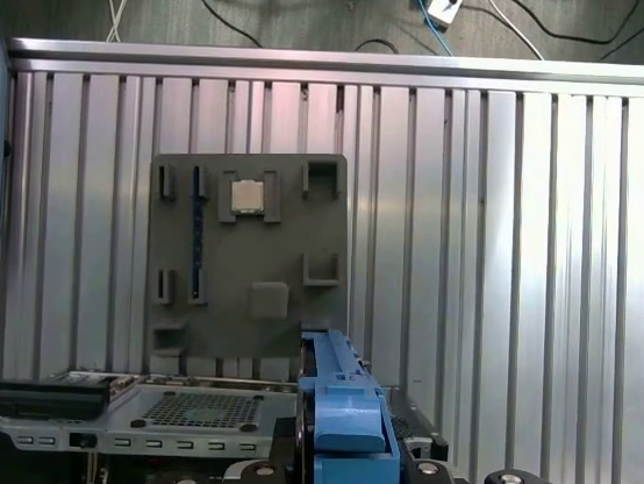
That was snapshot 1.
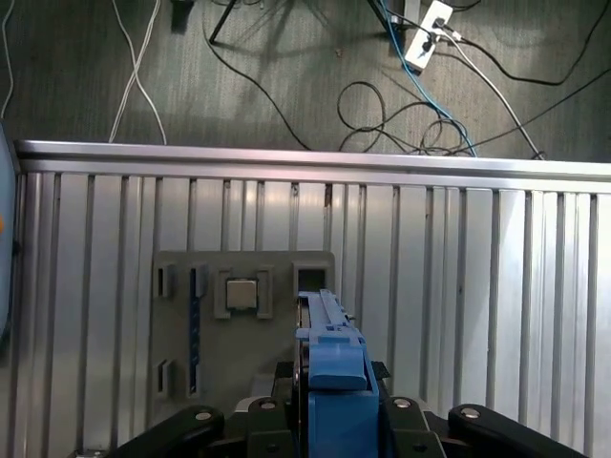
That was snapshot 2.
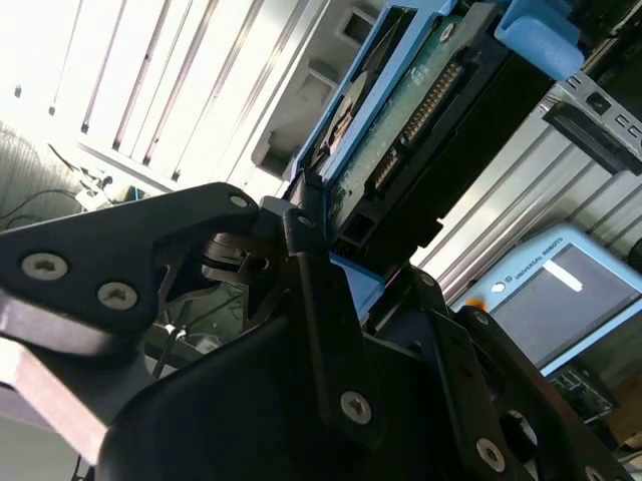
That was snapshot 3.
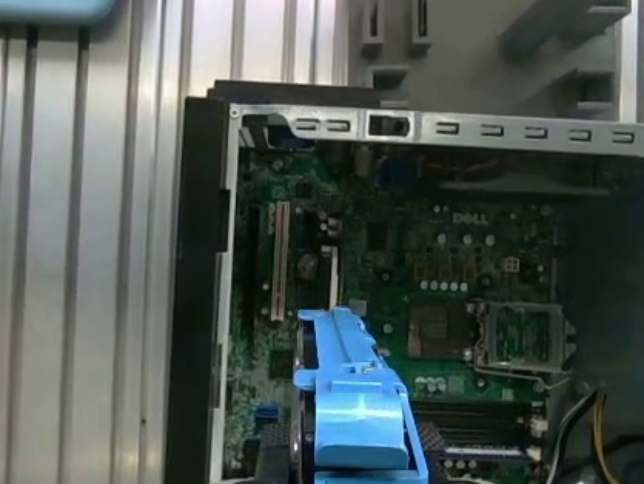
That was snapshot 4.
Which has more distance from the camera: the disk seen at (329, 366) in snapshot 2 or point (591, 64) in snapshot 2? point (591, 64) in snapshot 2
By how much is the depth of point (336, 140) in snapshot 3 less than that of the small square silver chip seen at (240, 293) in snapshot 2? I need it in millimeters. 239 millimetres
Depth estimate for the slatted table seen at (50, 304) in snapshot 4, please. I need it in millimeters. 463 millimetres
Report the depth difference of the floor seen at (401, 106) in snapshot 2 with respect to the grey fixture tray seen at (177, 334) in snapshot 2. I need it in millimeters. 875 millimetres
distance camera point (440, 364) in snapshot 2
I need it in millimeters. 445 millimetres
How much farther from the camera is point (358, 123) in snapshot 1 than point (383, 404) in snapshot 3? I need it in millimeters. 440 millimetres
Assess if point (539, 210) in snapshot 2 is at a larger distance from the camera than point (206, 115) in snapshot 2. no
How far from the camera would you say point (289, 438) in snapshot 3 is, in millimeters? 63 millimetres
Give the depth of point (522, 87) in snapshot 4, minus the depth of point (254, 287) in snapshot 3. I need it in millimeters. 357 millimetres
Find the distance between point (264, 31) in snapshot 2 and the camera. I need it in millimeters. 1292 millimetres
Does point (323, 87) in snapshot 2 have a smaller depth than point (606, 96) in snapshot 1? no
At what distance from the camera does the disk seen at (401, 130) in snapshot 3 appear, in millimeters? 117 millimetres
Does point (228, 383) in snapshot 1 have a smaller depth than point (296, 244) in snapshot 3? no
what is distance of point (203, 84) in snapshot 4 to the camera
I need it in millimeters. 466 millimetres
